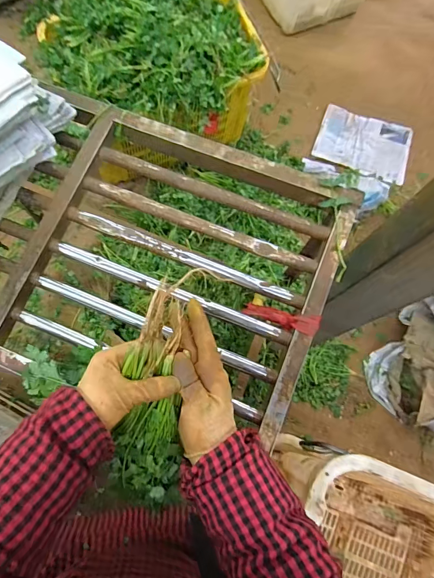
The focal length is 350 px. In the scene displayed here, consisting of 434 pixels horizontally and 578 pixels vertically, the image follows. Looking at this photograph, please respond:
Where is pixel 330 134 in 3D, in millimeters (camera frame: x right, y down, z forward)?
(496, -687, 1780)

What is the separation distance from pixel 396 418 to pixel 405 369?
189 millimetres

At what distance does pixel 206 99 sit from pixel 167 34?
0.745 feet

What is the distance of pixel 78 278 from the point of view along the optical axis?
1309 millimetres

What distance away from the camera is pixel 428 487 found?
0.574m

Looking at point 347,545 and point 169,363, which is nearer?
point 169,363

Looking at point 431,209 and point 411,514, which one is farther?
point 411,514

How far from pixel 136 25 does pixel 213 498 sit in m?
1.409

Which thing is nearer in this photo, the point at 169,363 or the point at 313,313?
the point at 169,363

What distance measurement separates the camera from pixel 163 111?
1.191 m

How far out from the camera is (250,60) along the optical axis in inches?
48.66

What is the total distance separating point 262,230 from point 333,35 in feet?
4.051

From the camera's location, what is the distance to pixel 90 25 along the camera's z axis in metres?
1.240

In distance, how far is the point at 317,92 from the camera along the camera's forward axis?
6.059 ft

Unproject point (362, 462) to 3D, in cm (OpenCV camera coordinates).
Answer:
(22.4, 27.8, 56.2)

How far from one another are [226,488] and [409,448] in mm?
1360

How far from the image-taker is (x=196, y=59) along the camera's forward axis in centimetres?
117.8

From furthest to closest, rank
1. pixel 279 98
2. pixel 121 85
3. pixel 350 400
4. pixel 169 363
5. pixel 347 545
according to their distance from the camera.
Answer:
pixel 279 98, pixel 350 400, pixel 121 85, pixel 347 545, pixel 169 363

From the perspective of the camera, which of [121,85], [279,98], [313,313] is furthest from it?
[279,98]

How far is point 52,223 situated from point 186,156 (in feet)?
0.829

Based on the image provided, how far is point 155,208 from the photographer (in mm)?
573

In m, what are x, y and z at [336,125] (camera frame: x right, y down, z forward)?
(0.527, -0.732, 1.801)

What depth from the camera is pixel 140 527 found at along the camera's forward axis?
57.1 cm
